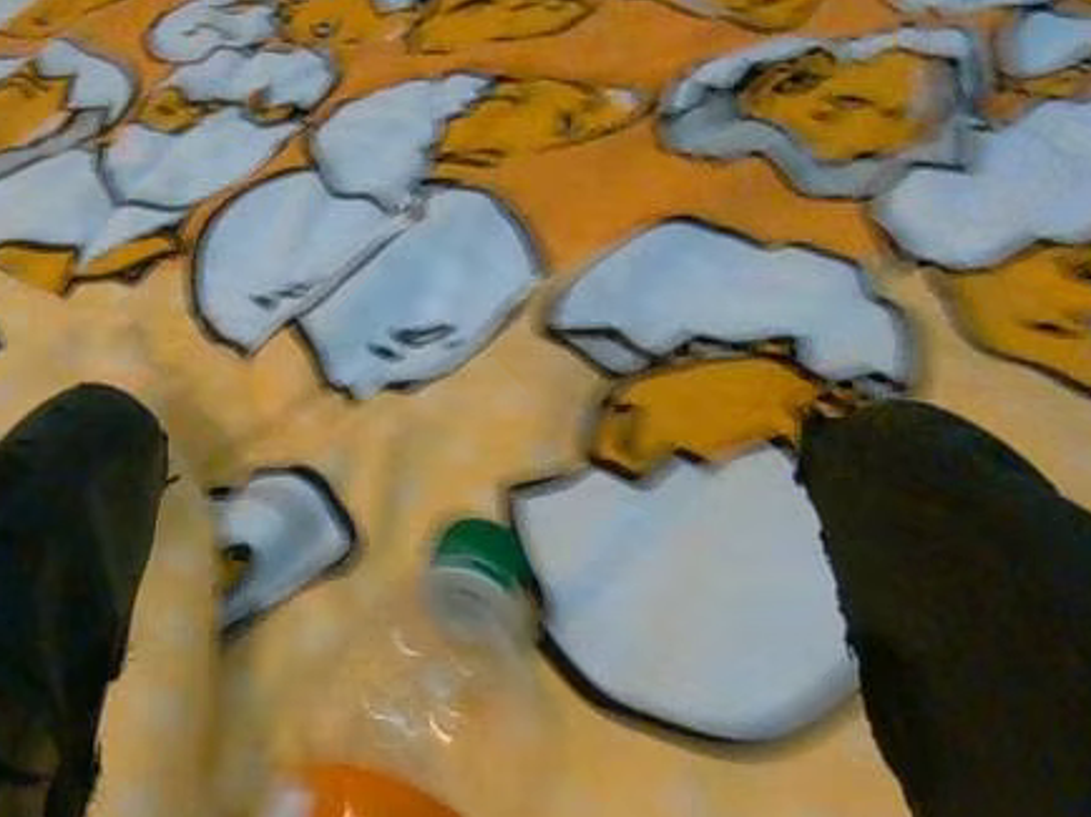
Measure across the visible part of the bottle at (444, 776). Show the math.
Actual span ≈ 6.5 cm
Edge pixels: (286, 720), (535, 808)
Span in pixels = √((535 - 286)² + (808 - 720)²) = 264 px
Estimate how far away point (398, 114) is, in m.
0.543
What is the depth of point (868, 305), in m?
0.374
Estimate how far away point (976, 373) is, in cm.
34.0
